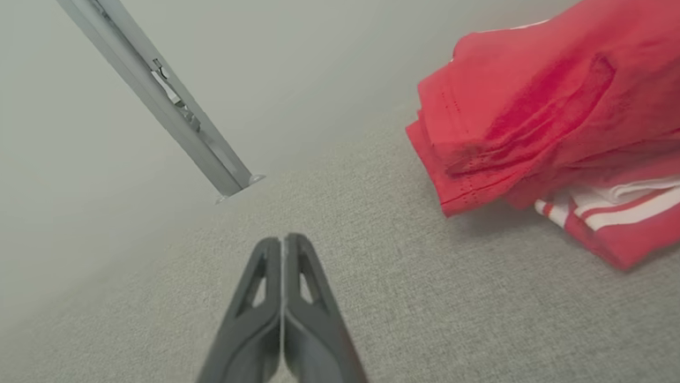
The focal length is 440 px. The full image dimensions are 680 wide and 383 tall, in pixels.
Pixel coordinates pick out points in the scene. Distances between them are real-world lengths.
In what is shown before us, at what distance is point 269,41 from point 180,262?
413 millimetres

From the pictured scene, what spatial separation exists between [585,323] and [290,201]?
0.788ft

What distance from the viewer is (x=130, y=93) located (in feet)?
2.234

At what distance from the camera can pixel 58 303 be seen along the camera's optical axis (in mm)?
474

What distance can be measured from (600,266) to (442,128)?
3.62 inches

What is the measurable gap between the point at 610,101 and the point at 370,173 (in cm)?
18.0

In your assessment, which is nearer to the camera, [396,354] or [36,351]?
[396,354]

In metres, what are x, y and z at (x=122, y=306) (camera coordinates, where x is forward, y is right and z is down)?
(0.371, -0.200, 0.105)

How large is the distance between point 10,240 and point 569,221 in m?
0.990

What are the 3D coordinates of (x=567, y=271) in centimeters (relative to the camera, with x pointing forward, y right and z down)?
(20.1, 9.7, 3.5)

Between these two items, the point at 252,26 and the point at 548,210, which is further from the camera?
the point at 252,26

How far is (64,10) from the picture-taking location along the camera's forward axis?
606 mm

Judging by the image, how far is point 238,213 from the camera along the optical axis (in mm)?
413

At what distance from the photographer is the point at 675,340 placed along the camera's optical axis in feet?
0.535

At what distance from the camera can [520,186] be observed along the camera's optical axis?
214mm

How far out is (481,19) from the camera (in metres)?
0.678

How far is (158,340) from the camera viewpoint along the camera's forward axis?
300 mm

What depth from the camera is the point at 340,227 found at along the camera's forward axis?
30.1 cm

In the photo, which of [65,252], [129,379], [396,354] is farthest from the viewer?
[65,252]

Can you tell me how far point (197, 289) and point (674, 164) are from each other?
29.5cm

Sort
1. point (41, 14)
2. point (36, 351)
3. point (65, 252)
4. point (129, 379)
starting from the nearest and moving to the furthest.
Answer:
1. point (129, 379)
2. point (36, 351)
3. point (41, 14)
4. point (65, 252)

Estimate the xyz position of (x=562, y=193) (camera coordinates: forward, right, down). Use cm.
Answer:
(21.5, 10.0, 0.1)

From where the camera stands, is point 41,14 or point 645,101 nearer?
point 645,101
